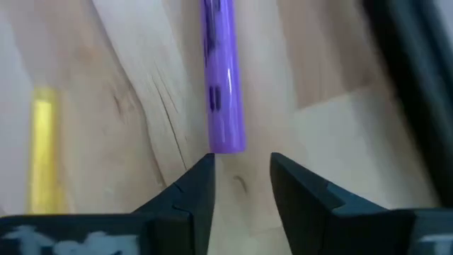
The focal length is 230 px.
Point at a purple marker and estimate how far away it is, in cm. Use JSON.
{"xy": [224, 94], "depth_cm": 10.6}
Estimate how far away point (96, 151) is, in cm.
12.7
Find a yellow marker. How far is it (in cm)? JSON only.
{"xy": [46, 204], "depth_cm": 12.1}
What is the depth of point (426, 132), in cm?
10.8
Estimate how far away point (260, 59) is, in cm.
12.1
